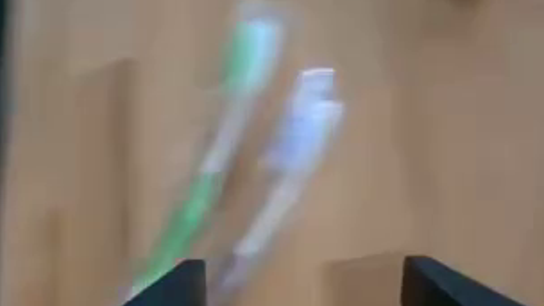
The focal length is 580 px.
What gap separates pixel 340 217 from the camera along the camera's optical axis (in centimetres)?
20.9

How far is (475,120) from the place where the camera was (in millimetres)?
198

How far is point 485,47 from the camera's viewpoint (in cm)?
20.4

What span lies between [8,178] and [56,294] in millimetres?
79

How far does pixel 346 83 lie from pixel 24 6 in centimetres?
22.5

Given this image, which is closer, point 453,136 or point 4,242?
point 453,136

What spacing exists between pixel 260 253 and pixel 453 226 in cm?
7.2

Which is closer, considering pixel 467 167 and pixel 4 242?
pixel 467 167

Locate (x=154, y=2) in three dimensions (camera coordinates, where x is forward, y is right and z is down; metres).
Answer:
(0.293, -0.059, -0.076)

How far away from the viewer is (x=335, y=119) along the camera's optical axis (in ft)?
0.733

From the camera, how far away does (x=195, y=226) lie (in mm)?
238

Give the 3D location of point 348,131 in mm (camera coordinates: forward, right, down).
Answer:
(219, 29, -8)

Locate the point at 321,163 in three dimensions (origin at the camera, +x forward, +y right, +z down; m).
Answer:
(0.220, 0.019, 0.004)

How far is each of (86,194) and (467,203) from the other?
17.4 centimetres

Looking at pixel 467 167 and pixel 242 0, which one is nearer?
pixel 467 167

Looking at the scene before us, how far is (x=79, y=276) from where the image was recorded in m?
0.260

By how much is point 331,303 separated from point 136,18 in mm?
178

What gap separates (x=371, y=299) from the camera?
0.195 metres

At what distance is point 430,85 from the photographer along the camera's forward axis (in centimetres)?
20.9

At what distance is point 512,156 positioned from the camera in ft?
0.618

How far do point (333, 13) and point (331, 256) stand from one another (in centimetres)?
10.0

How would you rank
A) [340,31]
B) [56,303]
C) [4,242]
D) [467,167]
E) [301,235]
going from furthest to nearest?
[4,242] → [56,303] → [340,31] → [301,235] → [467,167]

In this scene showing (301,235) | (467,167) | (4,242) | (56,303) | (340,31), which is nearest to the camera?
(467,167)
